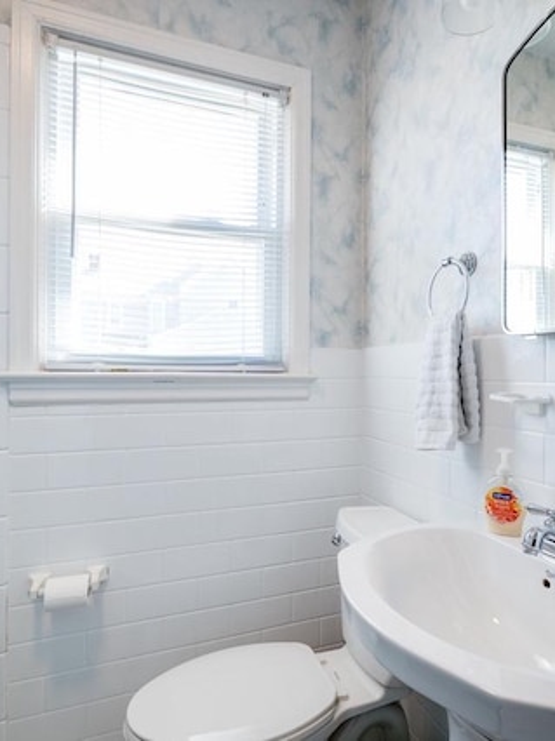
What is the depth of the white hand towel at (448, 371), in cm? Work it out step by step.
Opposite edges: (449, 313), (448, 450)
Physical size ≈ 33.4 cm
Size in the image = √((449 − 448)² + (450 − 313)²) = 137 px
Focal length ≈ 490 px
Distance = focal length × physical size / size in the image = 490 × 33.4 / 137 = 119.5 cm
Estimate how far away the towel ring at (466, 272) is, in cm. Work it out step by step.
Opposite edges: (475, 253), (431, 315)
Physical size ≈ 19.7 cm
Size in the image = √((475 − 431)² + (315 − 253)²) = 76 px
Distance = focal length × physical size / size in the image = 490 × 19.7 / 76 = 127.0 cm
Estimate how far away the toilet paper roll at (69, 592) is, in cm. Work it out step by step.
Opposite edges: (42, 593), (90, 588)
Physical size ≈ 12.9 cm
Size in the image = √((90 − 42)² + (593 − 588)²) = 48 px
Distance = focal length × physical size / size in the image = 490 × 12.9 / 48 = 131.7 cm
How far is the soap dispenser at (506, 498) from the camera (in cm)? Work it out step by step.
Opposite edges: (499, 450), (518, 538)
Physical size ≈ 18.7 cm
Size in the image = √((518 − 499)² + (538 − 450)²) = 90 px
Distance = focal length × physical size / size in the image = 490 × 18.7 / 90 = 101.8 cm
